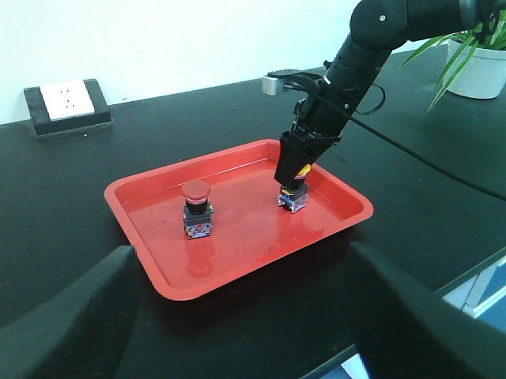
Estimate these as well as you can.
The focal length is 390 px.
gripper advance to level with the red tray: 37.7 centimetres
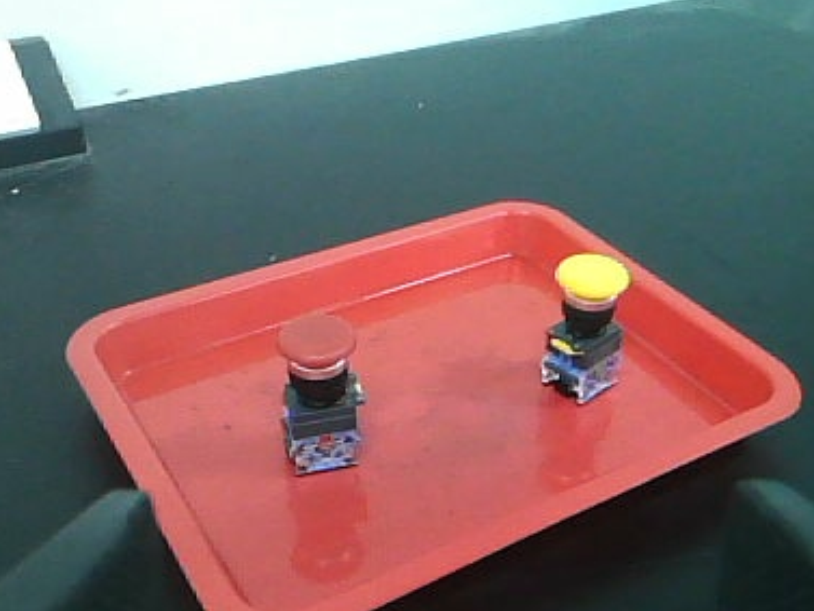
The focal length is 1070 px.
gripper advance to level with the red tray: 37.9 centimetres
